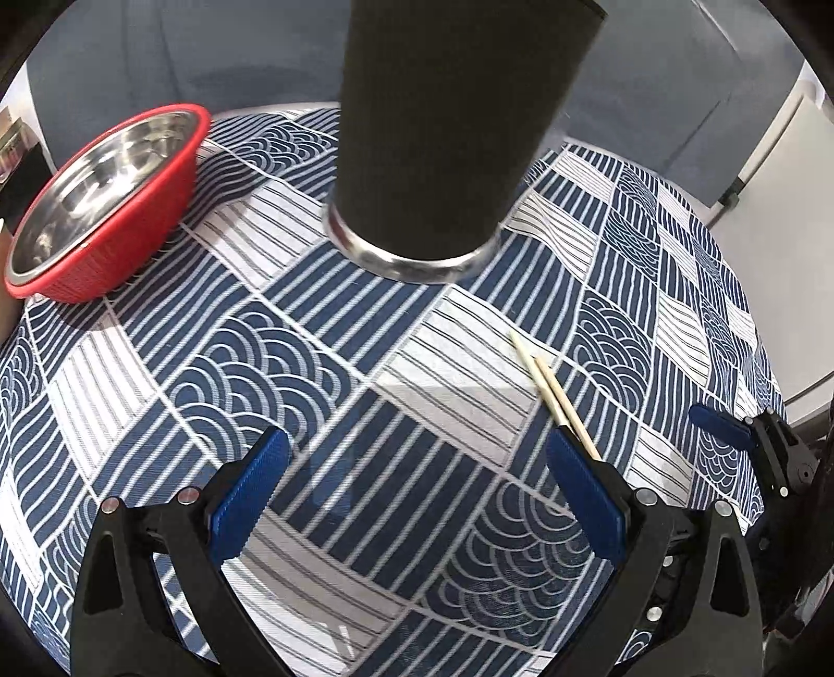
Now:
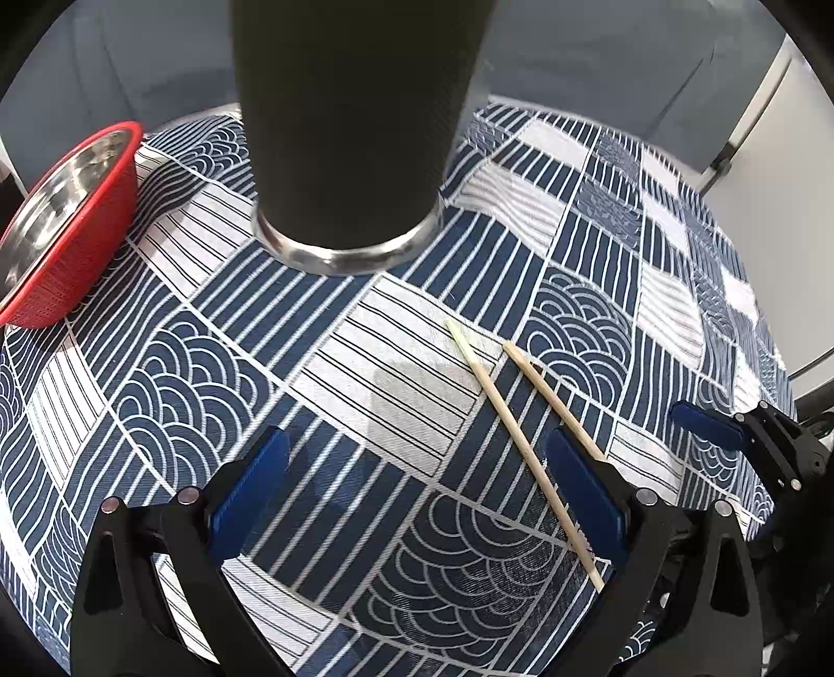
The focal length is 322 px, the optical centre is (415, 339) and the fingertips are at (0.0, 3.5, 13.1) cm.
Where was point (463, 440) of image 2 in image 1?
[526, 435]
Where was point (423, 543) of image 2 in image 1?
[492, 528]
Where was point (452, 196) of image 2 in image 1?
[505, 220]
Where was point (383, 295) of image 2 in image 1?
[455, 305]
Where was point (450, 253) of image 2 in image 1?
[508, 272]
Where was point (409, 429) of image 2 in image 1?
[481, 424]
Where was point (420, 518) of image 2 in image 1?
[490, 505]
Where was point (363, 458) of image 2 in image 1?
[443, 449]
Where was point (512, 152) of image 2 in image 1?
[550, 182]
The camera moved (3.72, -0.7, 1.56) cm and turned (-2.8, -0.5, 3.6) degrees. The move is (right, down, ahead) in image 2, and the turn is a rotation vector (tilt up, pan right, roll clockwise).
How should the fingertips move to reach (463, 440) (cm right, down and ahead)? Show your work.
In image 1: (526, 435)
Lens distortion: too large to triangulate
Depth by eye: about 13.2 cm
Right of the camera: about 2.1 cm
Down from the camera: about 4.3 cm
Offset = (right, down, depth) - fingertips = (2.1, 4.3, 13.2) - (0.0, 3.5, 13.1) = (2.1, 0.8, 0.1) cm
Would closing now pinch that exact spot? maybe
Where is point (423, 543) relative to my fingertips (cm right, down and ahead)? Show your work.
In image 1: (492, 528)
Lens distortion: too large to triangulate
Depth by eye: about 11.1 cm
Right of the camera: about 0.3 cm
Down from the camera: about 8.3 cm
Offset = (right, down, depth) - fingertips = (0.3, 8.3, 11.1) - (0.0, 3.5, 13.1) = (0.3, 4.8, -2.0) cm
Would closing now pinch that exact spot? no
